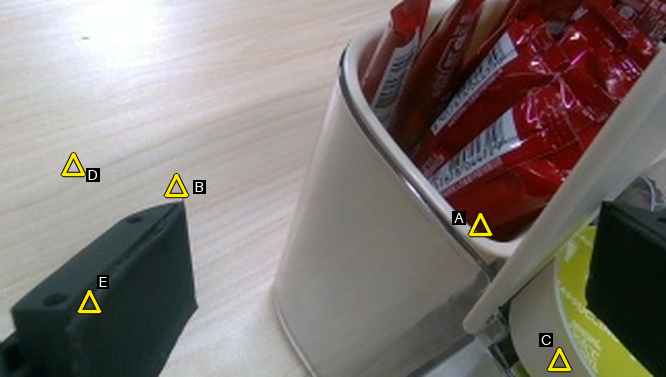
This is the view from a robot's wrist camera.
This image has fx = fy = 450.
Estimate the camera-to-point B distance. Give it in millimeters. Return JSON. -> {"answer_mm": 241}
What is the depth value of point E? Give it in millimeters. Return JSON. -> {"answer_mm": 61}
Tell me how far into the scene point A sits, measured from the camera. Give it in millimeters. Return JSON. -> {"answer_mm": 110}
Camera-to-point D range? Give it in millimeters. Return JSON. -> {"answer_mm": 233}
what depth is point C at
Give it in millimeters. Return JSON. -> {"answer_mm": 117}
